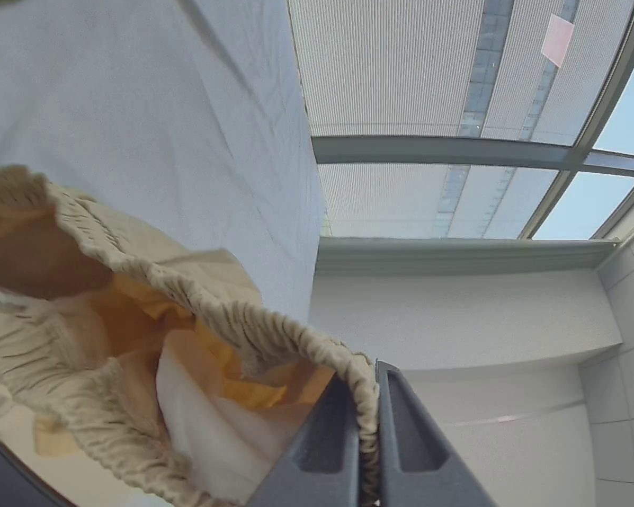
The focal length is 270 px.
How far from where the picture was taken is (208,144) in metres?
0.49

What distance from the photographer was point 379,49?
98.0 centimetres

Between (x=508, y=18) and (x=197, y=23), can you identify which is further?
(x=508, y=18)

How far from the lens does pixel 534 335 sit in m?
1.76

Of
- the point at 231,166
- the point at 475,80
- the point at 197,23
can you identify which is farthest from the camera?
the point at 475,80

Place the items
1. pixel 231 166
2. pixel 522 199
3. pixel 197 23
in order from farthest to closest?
pixel 522 199, pixel 231 166, pixel 197 23

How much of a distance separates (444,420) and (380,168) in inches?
88.94

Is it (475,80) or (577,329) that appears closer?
(475,80)

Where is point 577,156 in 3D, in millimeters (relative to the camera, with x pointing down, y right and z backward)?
(-570, 1584, -1150)

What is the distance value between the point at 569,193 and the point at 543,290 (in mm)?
921

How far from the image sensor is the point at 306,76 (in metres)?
1.15

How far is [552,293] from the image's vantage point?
6.162 feet

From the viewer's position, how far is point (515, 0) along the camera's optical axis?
0.64 metres

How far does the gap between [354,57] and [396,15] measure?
264 mm

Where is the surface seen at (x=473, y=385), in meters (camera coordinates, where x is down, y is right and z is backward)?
(1.286, 1.419, -2.206)

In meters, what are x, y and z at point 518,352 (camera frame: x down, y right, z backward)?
(0.816, 1.527, -1.736)

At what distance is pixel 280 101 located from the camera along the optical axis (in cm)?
84.7

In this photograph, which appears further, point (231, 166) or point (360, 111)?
point (360, 111)

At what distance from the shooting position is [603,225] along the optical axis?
1.64 m

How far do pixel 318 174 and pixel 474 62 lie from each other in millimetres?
986

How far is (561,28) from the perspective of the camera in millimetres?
657

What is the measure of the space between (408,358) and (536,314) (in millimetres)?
1171

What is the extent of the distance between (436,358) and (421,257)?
0.77 metres
